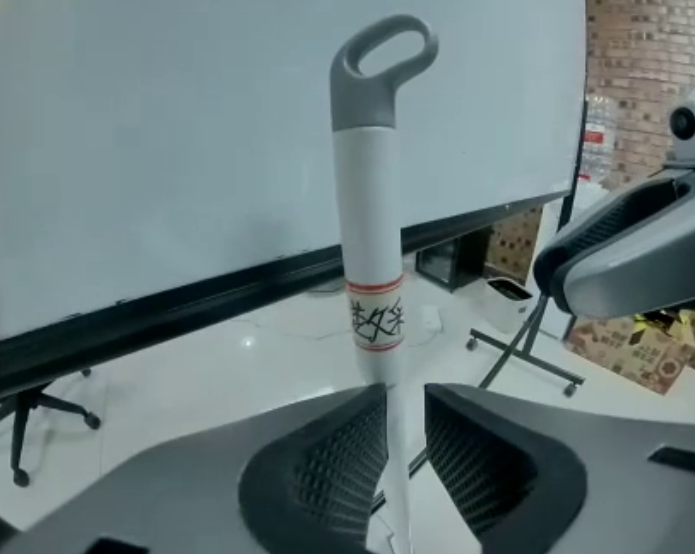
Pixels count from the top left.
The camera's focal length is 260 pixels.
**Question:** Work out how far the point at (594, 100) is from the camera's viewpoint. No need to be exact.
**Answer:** The depth is 69 centimetres.

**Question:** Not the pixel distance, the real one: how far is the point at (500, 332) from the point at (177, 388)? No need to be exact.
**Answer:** It comes to 163 centimetres.

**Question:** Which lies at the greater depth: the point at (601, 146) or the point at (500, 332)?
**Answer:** The point at (500, 332) is farther.

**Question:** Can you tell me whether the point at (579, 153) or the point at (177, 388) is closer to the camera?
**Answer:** The point at (579, 153) is closer.

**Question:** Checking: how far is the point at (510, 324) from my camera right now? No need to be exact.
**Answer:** Looks like 123 centimetres.

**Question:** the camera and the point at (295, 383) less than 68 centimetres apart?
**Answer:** no

